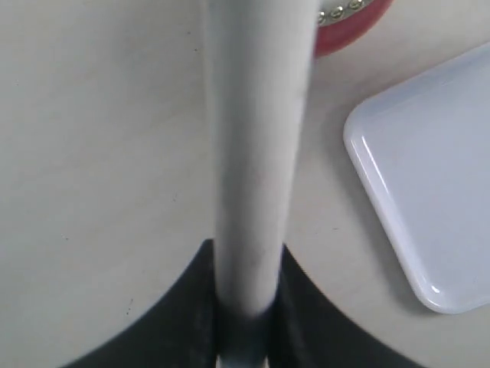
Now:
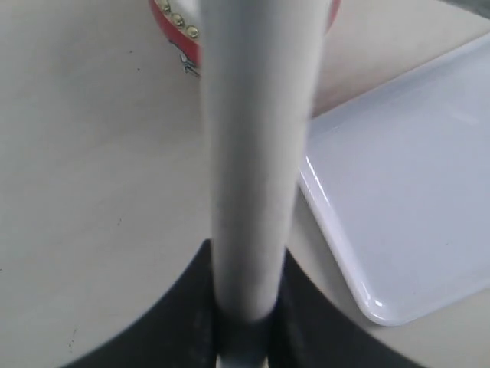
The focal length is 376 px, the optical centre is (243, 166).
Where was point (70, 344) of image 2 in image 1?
[128, 313]
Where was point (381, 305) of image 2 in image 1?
[438, 292]
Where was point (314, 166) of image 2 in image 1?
[369, 147]
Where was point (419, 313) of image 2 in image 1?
[479, 302]
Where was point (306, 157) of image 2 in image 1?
[362, 137]
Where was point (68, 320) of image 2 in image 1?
[126, 290]
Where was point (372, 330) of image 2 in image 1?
[427, 317]
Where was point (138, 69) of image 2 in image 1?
[194, 50]
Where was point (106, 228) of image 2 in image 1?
[163, 204]
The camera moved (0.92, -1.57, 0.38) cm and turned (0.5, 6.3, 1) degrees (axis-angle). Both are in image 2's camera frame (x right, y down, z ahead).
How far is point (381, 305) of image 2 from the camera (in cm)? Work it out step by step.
In image 1: (438, 292)
Lens distortion: small
Without the rotation = (438, 292) rotated by (-0.5, -6.3, -1) degrees = (391, 286)
Parallax in y = 286 − 305 = -19 px
Pixels from centre = 286 − 166 = 120 px
Depth = (focal length × move down − pixels from centre × move ahead) ÷ parallax = (376 × (-1.57) − 120 × 0.38) ÷ (-19) = (-590.32 − 45.6) ÷ (-19) = -635.92 ÷ (-19) = 33.5 cm
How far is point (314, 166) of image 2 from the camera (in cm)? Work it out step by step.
In image 1: (369, 147)
Lens distortion: small
Without the rotation = (369, 147) rotated by (-0.5, -6.3, -1) degrees = (324, 149)
Parallax in y = 149 − 166 = -17 px
Pixels from centre = 149 − 166 = -17 px
Depth = (focal length × move down − pixels from centre × move ahead) ÷ parallax = (376 × (-1.57) − (-17) × 0.38) ÷ (-17) = (-590.32 − (-6.46)) ÷ (-17) = -583.86 ÷ (-17) = 34.3 cm
